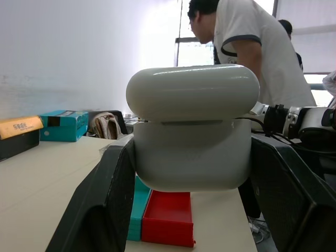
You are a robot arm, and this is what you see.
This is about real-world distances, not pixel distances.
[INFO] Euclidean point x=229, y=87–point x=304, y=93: 0.886 m
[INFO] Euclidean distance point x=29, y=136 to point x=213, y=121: 0.783 m
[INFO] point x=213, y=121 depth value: 0.084 m
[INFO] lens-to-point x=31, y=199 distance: 0.392 m
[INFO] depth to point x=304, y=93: 0.786 m
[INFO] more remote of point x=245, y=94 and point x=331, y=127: Point x=331, y=127
